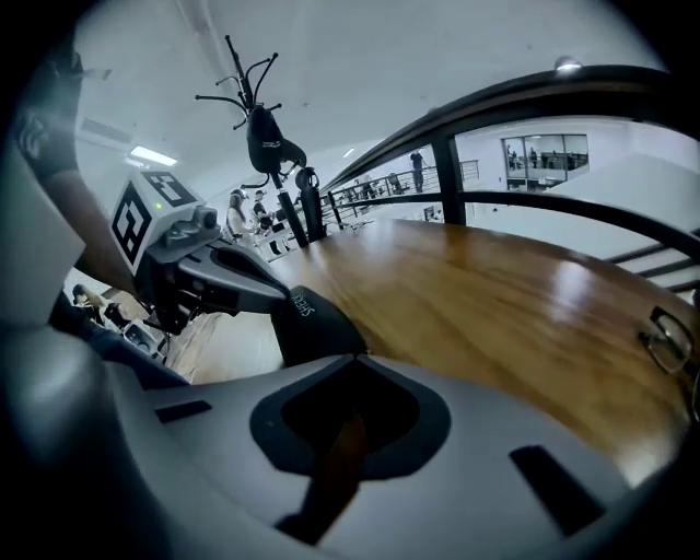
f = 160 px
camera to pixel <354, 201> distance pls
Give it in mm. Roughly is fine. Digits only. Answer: 1130
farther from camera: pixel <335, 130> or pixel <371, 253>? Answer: pixel <335, 130>
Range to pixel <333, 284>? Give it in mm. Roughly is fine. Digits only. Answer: 287
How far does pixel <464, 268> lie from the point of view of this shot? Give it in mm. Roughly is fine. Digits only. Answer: 206
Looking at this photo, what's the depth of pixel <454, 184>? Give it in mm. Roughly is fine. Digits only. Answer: 377
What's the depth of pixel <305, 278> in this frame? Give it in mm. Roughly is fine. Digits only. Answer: 361
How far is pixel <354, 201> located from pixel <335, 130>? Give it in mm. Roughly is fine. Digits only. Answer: 3835
